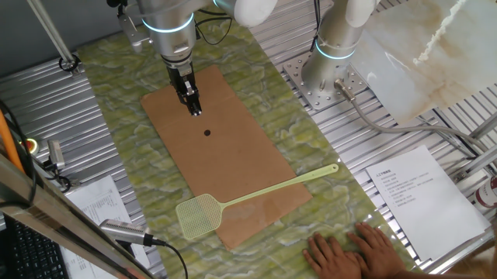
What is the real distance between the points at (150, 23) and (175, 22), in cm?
4.9
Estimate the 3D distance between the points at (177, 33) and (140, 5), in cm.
8.5
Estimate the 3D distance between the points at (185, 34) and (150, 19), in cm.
7.5
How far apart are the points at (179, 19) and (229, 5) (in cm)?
10.3
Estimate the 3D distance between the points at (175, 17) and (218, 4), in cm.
8.2
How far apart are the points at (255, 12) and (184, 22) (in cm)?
14.3
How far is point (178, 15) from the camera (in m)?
0.66
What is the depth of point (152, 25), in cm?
67.6
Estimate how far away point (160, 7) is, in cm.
63.0
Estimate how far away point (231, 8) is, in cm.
63.5
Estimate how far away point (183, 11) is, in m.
0.66
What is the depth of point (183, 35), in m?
0.71
